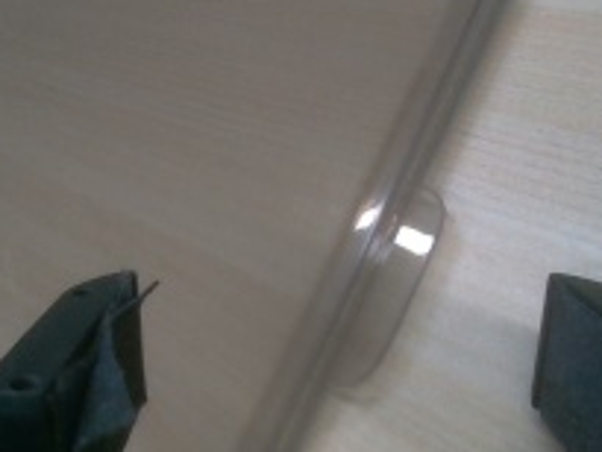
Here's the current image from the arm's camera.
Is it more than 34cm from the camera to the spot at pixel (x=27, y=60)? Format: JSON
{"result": false}
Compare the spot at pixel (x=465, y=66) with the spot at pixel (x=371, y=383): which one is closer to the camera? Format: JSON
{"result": "spot at pixel (x=371, y=383)"}
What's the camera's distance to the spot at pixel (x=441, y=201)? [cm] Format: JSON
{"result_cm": 13.7}
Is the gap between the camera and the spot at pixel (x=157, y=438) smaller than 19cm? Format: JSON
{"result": true}
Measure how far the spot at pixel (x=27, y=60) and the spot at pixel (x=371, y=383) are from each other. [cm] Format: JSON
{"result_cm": 18.0}
